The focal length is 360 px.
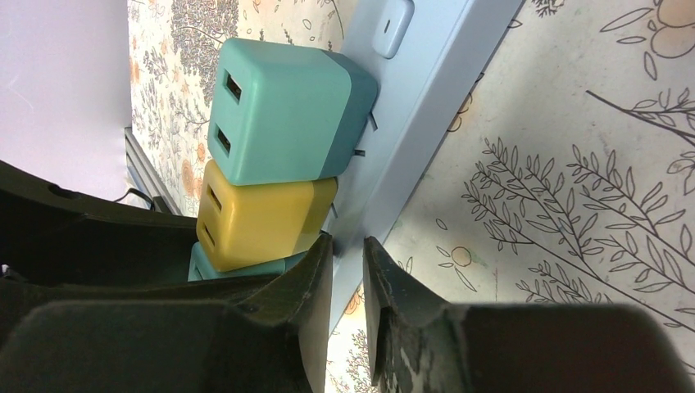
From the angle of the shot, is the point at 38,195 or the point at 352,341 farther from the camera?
the point at 352,341

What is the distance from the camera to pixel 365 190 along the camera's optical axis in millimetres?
131

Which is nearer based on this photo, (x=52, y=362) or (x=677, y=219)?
(x=52, y=362)

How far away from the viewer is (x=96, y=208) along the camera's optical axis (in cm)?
12.8

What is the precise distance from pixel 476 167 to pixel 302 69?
2.74 inches

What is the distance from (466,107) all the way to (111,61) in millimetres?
605

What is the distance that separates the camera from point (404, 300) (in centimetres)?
8.1

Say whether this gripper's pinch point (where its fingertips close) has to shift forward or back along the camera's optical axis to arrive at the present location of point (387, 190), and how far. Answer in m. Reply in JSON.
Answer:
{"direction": "back", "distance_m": 0.018}

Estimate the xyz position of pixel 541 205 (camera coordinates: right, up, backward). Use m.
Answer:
(0.060, -0.001, -0.112)

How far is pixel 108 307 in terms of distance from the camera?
34mm

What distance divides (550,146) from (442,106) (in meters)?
0.035

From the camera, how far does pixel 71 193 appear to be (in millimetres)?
127

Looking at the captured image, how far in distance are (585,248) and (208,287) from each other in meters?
0.122

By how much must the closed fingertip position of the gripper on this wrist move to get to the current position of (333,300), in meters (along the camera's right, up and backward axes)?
(-0.008, -0.032, -0.027)

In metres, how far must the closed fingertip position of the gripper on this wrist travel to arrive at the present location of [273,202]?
0.042

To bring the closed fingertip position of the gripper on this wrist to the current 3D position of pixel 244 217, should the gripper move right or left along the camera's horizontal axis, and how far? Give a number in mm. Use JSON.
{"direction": "left", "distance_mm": 35}

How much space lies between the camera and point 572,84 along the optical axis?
0.101 meters

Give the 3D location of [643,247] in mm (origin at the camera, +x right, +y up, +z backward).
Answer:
(78, -13, -94)

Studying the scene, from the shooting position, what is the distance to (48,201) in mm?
114

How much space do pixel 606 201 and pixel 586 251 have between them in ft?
0.052

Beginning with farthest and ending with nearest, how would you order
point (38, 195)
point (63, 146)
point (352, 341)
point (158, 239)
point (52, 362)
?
point (63, 146), point (352, 341), point (158, 239), point (38, 195), point (52, 362)

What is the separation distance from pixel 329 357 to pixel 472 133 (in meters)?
0.161

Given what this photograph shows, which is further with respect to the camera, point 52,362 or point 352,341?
point 352,341

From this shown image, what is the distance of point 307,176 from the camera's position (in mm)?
123

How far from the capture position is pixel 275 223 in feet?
0.423

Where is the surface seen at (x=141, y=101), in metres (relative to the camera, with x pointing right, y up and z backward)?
(-0.289, 0.138, -0.485)

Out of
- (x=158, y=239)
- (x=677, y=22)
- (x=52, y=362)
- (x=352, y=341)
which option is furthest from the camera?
(x=352, y=341)
